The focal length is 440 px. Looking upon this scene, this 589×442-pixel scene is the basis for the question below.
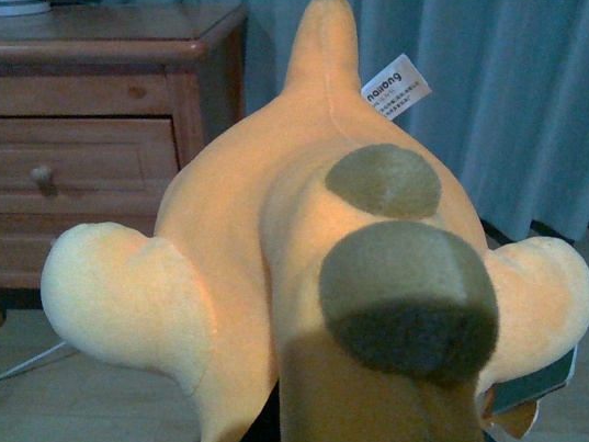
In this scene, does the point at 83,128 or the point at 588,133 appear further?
the point at 588,133

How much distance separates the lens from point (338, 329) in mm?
60

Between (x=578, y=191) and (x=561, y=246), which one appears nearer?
(x=561, y=246)

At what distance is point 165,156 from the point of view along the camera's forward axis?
0.618 meters

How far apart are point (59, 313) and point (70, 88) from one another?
0.540 metres

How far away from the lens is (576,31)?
74.8 centimetres

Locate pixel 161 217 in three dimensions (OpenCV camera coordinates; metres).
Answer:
(-0.043, -0.001, 0.144)

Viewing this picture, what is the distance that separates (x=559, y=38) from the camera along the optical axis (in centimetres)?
79.1

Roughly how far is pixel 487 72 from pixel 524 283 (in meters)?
0.804

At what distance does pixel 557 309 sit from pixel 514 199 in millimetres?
948

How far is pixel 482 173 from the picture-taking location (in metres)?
0.985

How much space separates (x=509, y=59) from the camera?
0.809 meters

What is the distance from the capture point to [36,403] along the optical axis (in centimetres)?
71.6

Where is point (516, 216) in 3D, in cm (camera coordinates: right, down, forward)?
(51.3, -1.0, 99.3)

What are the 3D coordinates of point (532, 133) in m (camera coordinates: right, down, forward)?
(0.497, -0.184, 0.893)

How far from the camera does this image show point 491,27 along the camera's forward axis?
2.558 feet

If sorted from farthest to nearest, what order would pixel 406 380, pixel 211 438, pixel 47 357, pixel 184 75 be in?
pixel 47 357 > pixel 184 75 > pixel 211 438 > pixel 406 380

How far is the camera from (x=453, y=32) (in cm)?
82.0

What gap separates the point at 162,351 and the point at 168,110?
0.516m

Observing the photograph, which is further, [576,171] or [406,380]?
[576,171]

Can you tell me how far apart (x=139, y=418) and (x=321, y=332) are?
733 mm

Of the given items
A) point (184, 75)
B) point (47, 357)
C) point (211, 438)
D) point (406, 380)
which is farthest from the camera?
point (47, 357)

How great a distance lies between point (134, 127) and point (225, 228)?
52.7 centimetres
